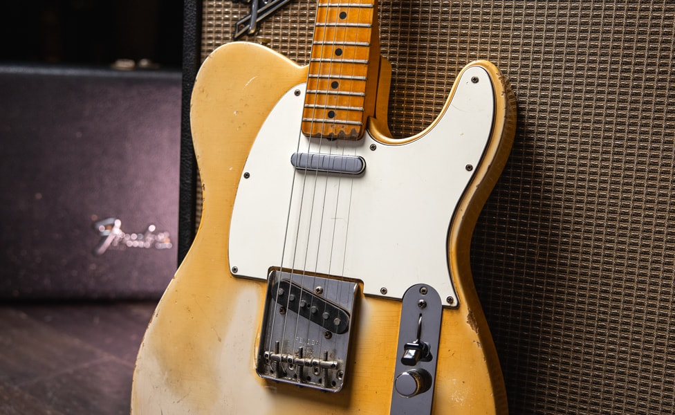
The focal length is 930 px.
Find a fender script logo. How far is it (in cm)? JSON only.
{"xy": [126, 238], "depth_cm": 126.6}
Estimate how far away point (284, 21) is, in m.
0.977
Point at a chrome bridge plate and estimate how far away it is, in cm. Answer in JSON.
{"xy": [306, 330], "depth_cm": 83.9}
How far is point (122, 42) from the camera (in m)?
1.658
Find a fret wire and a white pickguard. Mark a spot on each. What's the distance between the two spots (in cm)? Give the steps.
Fret wire: pixel (333, 121), depth ≈ 85.2 cm
White pickguard: pixel (362, 206), depth ≈ 83.7 cm
Offset in the image plane ≈ 8.2 cm
Depth offset = 85.2 − 83.7 = 1.5 cm
Distance = √(offset in the image plane² + depth offset²) = √(8.2² + 1.5²) = 8.3 cm
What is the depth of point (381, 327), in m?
0.826
